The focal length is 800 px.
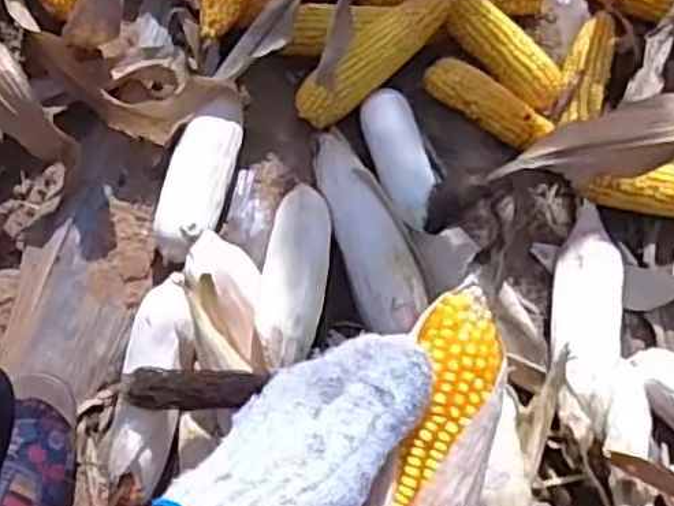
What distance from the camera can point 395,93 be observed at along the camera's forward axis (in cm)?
81.6

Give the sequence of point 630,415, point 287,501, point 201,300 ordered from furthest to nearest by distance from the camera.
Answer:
point 630,415 > point 201,300 > point 287,501

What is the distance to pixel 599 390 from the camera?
0.740 metres

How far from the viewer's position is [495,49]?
0.837m

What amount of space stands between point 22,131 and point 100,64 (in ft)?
0.377

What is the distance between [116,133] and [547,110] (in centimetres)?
43.7

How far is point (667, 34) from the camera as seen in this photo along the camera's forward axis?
849 millimetres

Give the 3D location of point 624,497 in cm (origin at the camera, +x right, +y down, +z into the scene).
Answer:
(23.1, 20.0, 74.3)

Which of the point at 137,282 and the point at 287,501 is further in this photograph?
the point at 137,282

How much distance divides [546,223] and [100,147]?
447mm

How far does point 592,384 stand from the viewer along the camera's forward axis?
2.416 feet

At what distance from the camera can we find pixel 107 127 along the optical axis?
2.570 feet

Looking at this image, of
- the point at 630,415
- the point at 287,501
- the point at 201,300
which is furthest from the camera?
the point at 630,415

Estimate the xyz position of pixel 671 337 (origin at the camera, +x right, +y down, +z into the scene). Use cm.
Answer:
(31.0, 7.6, 84.4)

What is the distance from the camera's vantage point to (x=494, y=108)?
2.694ft

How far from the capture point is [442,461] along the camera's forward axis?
344mm

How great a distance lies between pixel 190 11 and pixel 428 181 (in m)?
0.301

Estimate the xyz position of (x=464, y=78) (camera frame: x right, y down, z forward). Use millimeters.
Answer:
(121, -174, 818)

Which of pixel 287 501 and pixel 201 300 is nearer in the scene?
pixel 287 501

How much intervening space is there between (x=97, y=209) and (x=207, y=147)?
0.412 feet

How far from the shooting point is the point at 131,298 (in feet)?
2.482

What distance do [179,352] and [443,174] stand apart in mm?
320
